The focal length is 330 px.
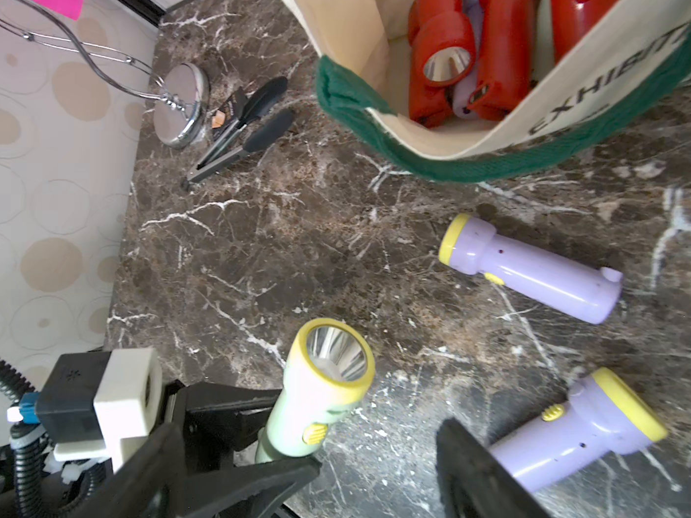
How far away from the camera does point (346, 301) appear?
1.270ft

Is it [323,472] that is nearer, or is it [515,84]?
[515,84]

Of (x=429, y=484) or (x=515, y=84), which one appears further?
(x=429, y=484)

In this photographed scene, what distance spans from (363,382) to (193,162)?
0.525m

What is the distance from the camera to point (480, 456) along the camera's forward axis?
3.23 inches

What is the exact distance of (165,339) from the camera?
1.815 feet

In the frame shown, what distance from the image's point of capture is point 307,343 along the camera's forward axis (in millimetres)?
174

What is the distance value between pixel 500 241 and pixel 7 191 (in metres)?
0.784

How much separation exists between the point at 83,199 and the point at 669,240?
874 mm

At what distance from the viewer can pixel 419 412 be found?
33.7 centimetres

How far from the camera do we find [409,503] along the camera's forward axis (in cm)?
33.5

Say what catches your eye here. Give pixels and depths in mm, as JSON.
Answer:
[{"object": "pale green flashlight", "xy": [324, 383], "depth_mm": 163}, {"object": "cream tote bag", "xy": [349, 18], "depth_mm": 255}]

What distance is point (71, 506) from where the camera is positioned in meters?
0.187

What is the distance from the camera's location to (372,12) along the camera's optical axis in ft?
0.908

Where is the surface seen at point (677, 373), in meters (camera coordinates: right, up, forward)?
(0.227, -0.074, 0.260)

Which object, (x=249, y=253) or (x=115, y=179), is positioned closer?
(x=249, y=253)

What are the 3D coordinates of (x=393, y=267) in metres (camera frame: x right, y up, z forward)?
(0.049, -0.008, 0.364)

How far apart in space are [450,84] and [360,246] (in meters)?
0.172
